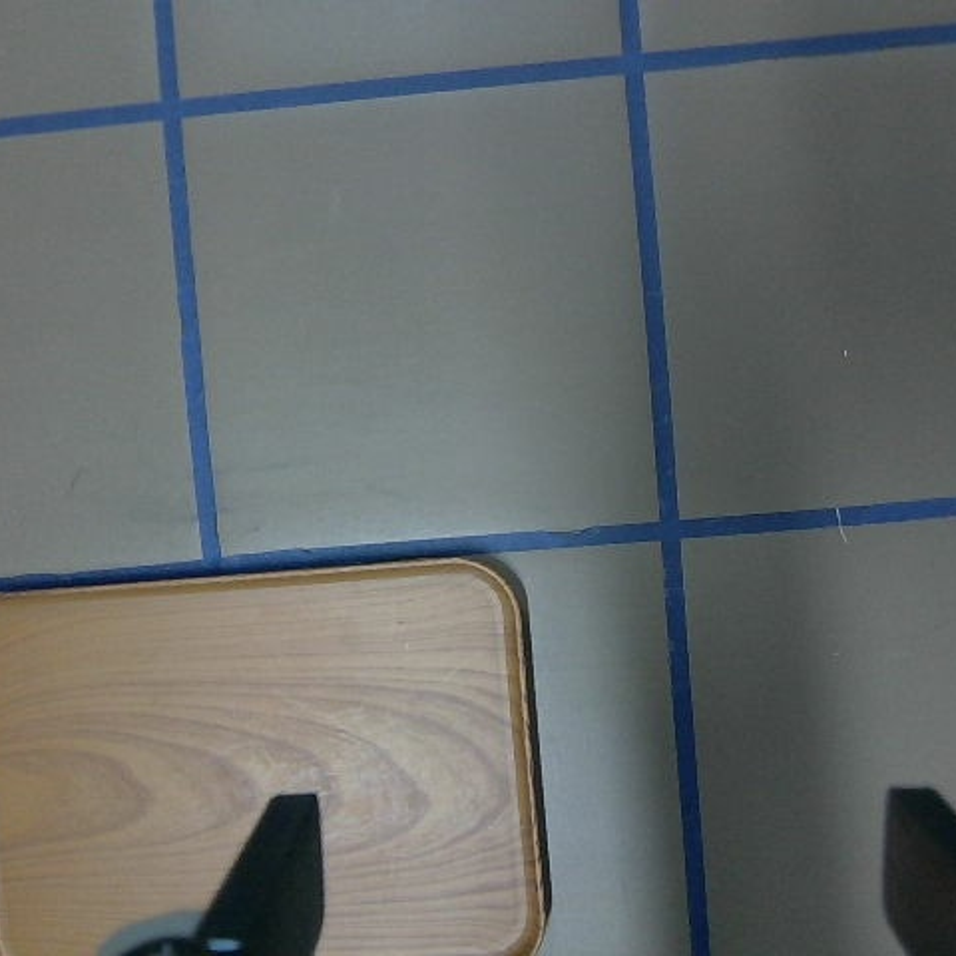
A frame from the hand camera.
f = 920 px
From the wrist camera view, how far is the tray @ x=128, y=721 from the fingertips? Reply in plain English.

Straight-line range from the fingertips to the tray: 0.411 m.

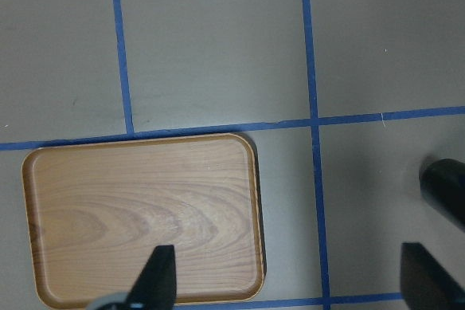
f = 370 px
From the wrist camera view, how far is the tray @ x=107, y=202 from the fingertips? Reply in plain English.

Straight-line range from the fingertips to the tray: 0.401 m.

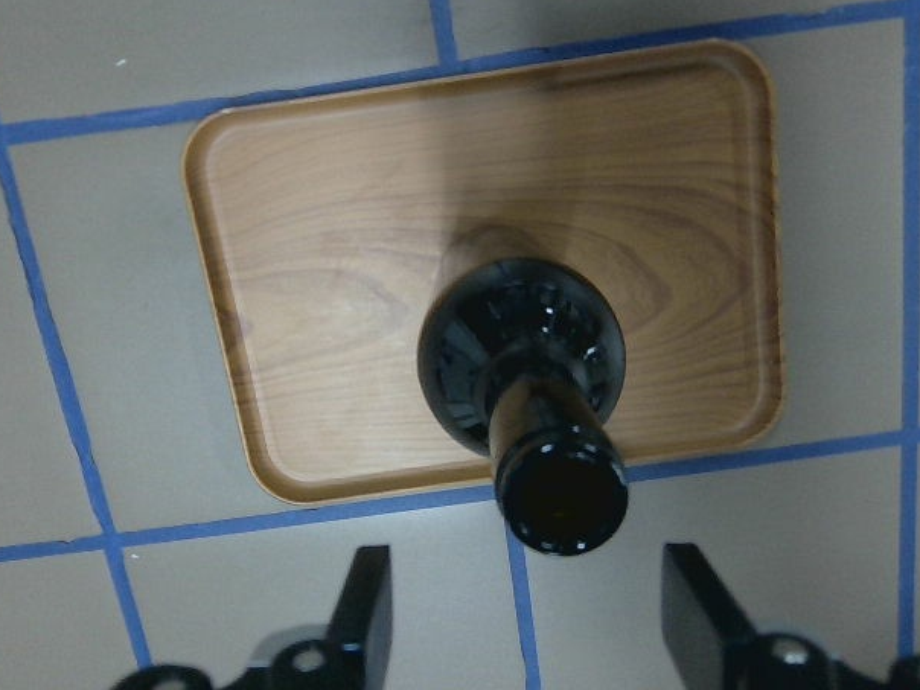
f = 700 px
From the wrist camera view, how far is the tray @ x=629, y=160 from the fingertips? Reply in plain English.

Straight-line range from the fingertips to the tray: 0.271 m.

